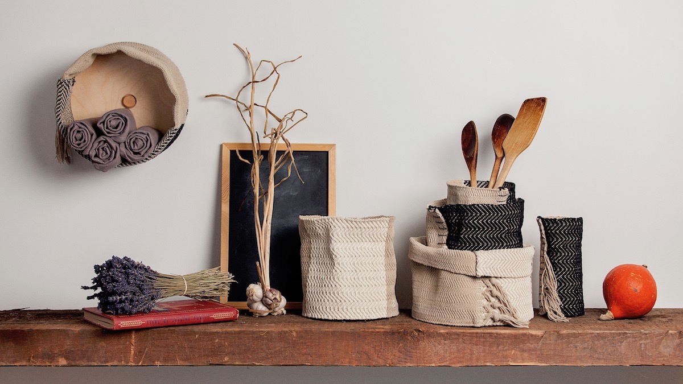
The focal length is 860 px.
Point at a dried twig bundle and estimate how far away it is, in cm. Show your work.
Position in the image: (273, 159)
Edges: (263, 60), (269, 312)
Size in pixels = √((269 − 263)² + (312 − 60)²) = 252 px
Real size ≈ 45.4 cm
Distance = focal length × real size ÷ size in pixels = 860 × 45.4 ÷ 252 = 154.9 cm
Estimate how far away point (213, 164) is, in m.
1.592
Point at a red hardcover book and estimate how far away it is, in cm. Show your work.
Position in the image: (165, 315)
Edges: (87, 320), (238, 311)
Size in pixels = √((238 − 87)² + (320 − 311)²) = 151 px
Real size ≈ 24.4 cm
Distance = focal length × real size ÷ size in pixels = 860 × 24.4 ÷ 151 = 139.0 cm
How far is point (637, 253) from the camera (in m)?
1.603
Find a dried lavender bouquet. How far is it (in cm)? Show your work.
Position in the image: (149, 286)
Edges: (82, 288), (234, 281)
Size in pixels = √((234 − 82)² + (288 − 281)²) = 152 px
Real size ≈ 24.5 cm
Distance = focal length × real size ÷ size in pixels = 860 × 24.5 ÷ 152 = 138.6 cm
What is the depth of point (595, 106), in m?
1.605
